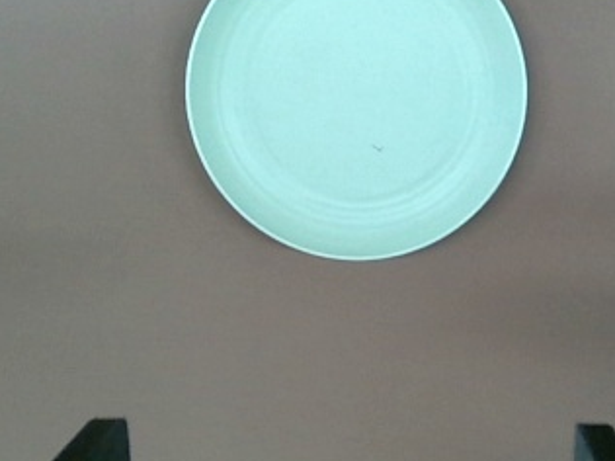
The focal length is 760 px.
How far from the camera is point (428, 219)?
1.678ft

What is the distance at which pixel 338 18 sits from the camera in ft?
1.620

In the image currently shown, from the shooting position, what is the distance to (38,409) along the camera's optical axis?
23.49 inches

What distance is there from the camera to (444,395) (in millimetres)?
557

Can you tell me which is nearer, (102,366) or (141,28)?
(141,28)

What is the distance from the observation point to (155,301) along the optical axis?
22.26 inches

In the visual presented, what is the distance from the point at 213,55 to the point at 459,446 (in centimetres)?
33.2

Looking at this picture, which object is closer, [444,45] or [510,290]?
[444,45]

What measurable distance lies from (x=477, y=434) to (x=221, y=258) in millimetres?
228

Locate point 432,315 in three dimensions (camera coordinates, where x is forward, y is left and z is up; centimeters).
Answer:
(54.3, -9.1, -6.1)

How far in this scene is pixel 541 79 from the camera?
49.5cm

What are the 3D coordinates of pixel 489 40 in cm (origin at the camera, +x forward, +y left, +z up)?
(47.9, -11.9, 12.5)

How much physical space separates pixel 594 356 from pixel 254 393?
249 mm

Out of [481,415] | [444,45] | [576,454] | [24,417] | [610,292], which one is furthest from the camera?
[24,417]

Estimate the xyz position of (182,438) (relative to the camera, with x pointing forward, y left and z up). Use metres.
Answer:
(0.589, 0.090, -0.152)

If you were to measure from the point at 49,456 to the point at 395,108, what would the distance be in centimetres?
36.6

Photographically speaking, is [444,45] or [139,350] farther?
[139,350]

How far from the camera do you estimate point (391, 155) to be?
1.675ft

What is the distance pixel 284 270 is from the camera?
54.8cm

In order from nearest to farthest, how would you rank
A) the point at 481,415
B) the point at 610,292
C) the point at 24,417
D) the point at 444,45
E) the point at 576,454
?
the point at 576,454
the point at 444,45
the point at 610,292
the point at 481,415
the point at 24,417

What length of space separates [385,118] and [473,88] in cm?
6.2

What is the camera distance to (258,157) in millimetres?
520

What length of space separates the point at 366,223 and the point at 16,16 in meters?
0.273
